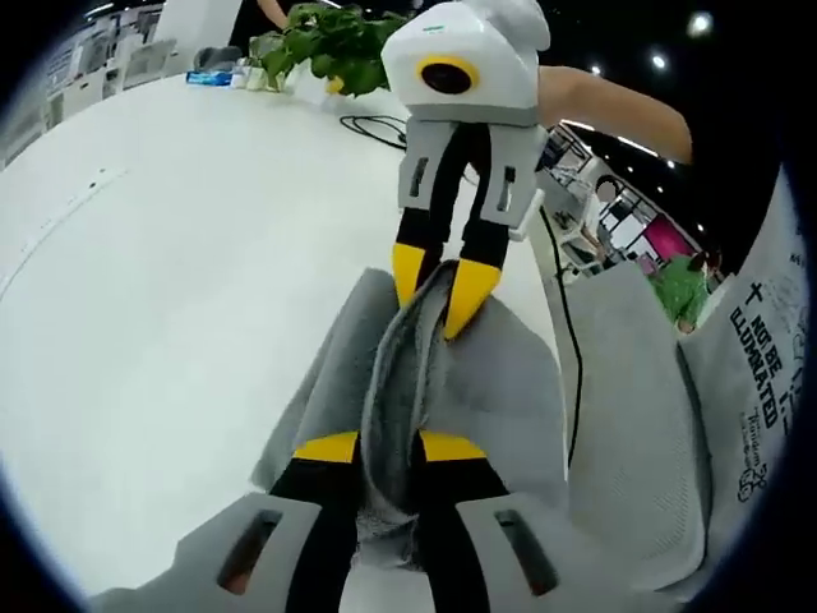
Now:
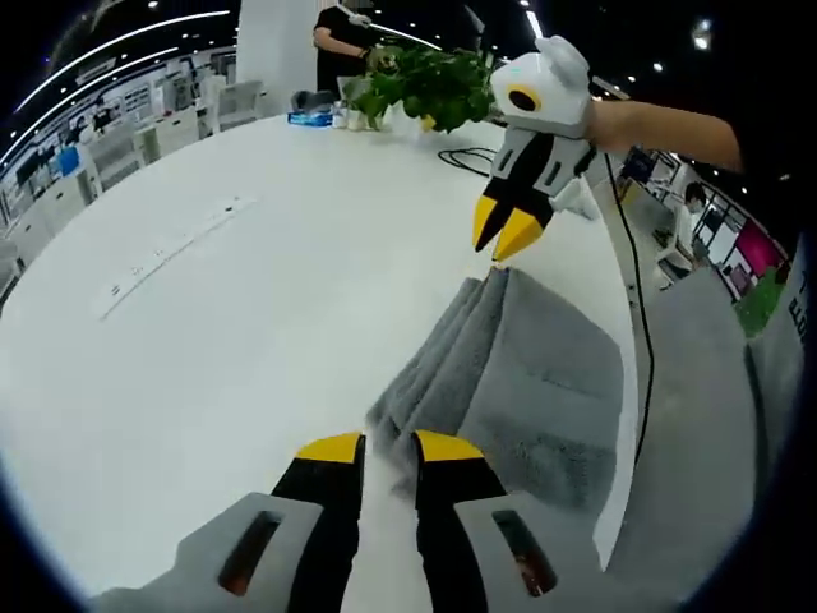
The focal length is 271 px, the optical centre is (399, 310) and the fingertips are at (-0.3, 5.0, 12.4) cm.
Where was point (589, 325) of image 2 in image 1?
[520, 324]
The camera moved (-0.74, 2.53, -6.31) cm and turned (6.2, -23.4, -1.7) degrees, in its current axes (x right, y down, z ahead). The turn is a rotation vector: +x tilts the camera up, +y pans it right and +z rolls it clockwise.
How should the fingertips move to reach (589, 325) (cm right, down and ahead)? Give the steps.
In image 1: (520, 324)
Lens distortion: too large to triangulate
Estimated depth ≈ 19.4 cm
Right of the camera ≈ 16.5 cm
Down from the camera ≈ 1.2 cm
From the fingertips = (right, down, depth) − fingertips = (16.5, 1.2, 19.4) − (-0.3, 5.0, 12.4) = (16.8, -3.8, 7.0) cm
Between the fingers? no
